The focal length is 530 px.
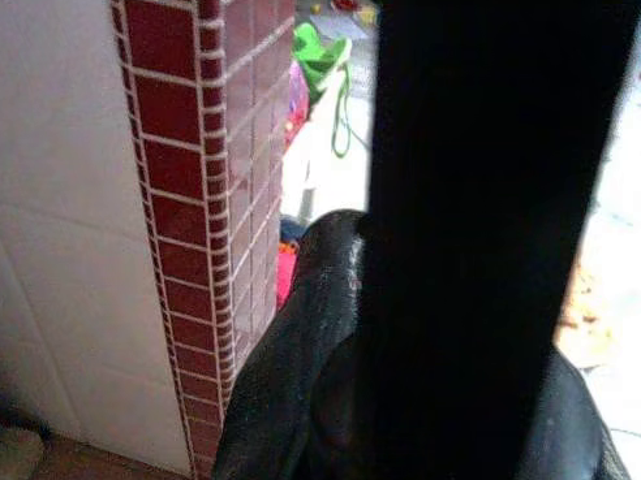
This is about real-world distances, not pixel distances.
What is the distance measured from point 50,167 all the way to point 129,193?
0.243 feet

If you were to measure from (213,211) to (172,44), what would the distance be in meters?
0.132

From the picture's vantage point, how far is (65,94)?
401 mm

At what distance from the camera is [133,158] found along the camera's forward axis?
0.419m

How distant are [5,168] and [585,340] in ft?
3.360

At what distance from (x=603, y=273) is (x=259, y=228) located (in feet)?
3.244

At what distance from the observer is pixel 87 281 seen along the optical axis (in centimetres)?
55.2

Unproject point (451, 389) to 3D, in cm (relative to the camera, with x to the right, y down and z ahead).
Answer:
(1.3, 1.5, 5.4)

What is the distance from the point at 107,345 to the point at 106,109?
0.323 meters

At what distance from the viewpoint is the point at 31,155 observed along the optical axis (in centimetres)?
45.6

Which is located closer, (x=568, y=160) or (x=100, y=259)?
(x=568, y=160)

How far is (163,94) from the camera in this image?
368 mm

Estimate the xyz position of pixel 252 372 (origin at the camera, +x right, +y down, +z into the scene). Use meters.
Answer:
(-0.009, 0.017, 0.071)

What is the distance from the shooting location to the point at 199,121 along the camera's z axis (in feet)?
1.225

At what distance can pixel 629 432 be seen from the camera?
921 mm

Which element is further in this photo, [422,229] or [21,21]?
[21,21]

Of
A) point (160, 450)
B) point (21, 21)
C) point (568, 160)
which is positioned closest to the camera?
point (568, 160)

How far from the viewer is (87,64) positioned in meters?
0.377

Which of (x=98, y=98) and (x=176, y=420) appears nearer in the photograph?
(x=98, y=98)

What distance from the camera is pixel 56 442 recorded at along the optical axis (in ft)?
2.799

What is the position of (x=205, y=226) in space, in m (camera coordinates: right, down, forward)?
(-0.093, -0.011, 0.438)

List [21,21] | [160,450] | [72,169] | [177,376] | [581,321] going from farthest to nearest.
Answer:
[581,321] > [160,450] > [177,376] > [72,169] > [21,21]

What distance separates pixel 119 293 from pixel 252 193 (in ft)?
0.586
